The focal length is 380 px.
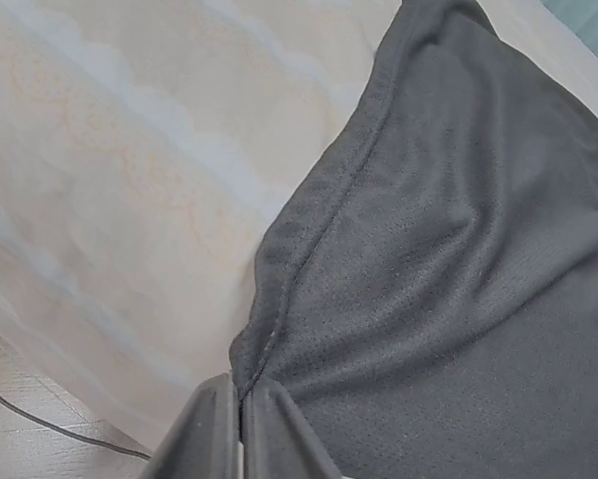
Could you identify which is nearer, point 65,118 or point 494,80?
point 65,118

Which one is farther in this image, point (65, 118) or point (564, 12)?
point (564, 12)

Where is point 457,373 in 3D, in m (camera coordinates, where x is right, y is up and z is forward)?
(0.056, -0.048, 0.130)

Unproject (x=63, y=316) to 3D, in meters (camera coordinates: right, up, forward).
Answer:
(-0.095, -0.034, 0.136)

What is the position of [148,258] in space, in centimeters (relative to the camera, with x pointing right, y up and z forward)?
(-4.6, -0.7, 11.1)

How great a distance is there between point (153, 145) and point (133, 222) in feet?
0.086

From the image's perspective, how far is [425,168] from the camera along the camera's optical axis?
0.165 meters

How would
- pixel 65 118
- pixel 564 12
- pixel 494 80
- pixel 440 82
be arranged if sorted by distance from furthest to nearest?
pixel 564 12, pixel 494 80, pixel 440 82, pixel 65 118

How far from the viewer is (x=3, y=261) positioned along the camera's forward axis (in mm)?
130

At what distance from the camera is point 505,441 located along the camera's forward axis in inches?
4.95

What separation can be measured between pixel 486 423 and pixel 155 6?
0.212 metres

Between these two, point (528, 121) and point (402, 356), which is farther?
point (528, 121)

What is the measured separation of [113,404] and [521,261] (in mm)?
202

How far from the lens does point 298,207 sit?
129 millimetres

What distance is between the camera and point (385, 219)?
0.460 feet

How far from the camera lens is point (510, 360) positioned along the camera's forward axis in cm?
14.0

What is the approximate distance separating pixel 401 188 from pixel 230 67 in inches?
3.38

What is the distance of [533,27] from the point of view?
570 mm

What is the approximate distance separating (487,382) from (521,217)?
8.2 centimetres

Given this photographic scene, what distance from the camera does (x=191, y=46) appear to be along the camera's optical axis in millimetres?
138

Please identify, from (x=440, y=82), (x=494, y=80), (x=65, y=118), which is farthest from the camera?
(x=494, y=80)

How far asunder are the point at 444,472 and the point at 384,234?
8.4cm

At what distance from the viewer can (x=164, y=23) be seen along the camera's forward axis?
0.448 ft
